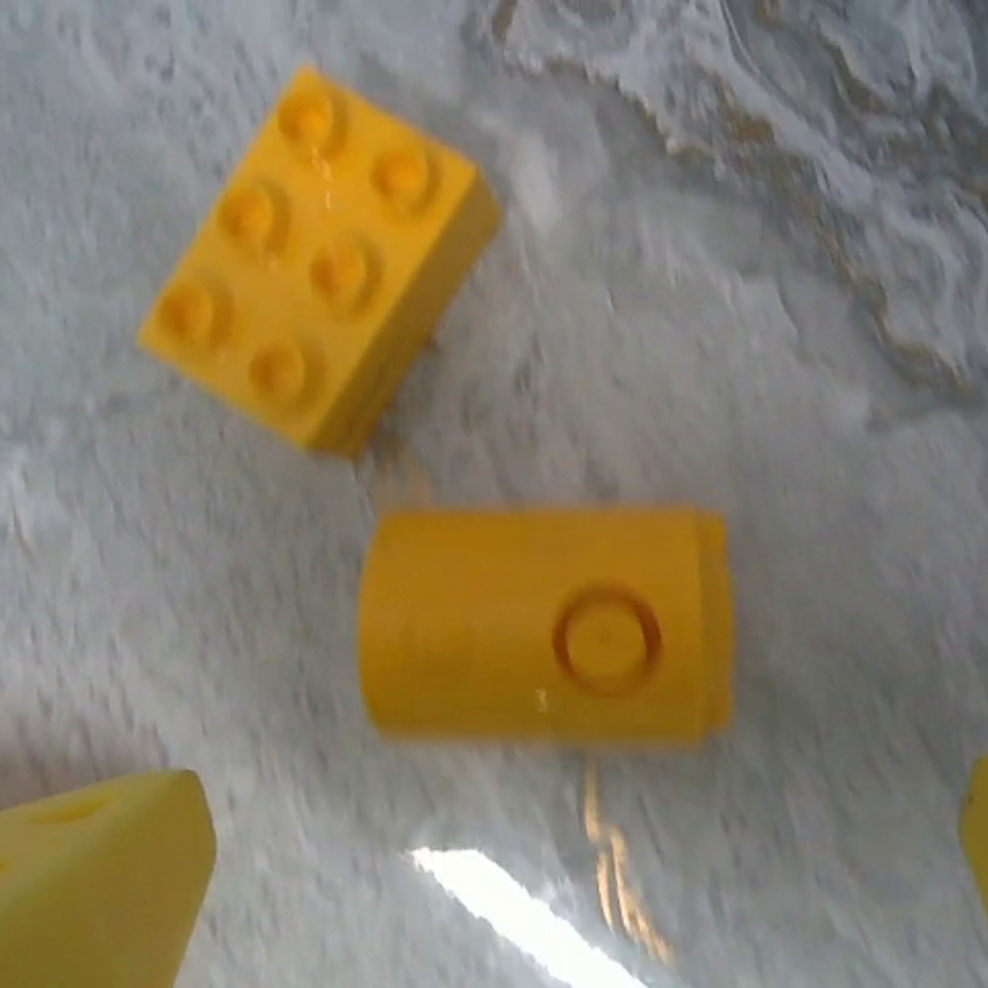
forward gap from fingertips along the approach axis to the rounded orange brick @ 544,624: 14 mm
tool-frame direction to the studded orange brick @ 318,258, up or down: up
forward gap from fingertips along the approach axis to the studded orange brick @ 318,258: 46 mm
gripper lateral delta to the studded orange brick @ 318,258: left: 37 mm
